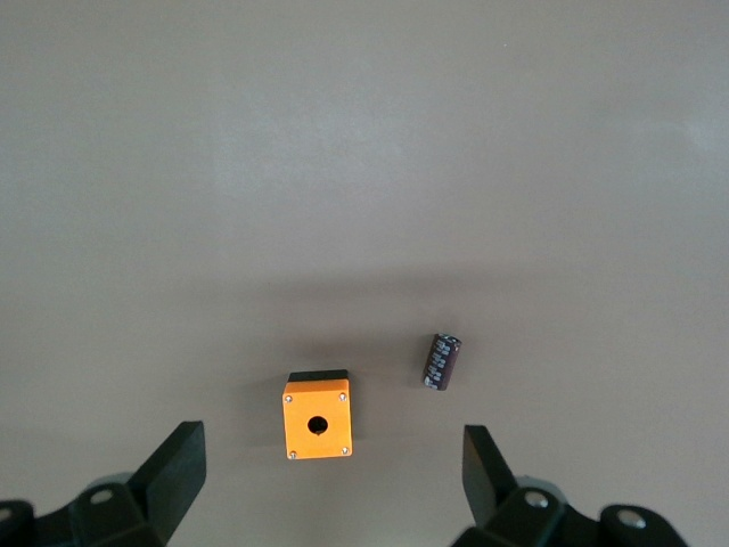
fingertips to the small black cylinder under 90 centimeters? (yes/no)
yes

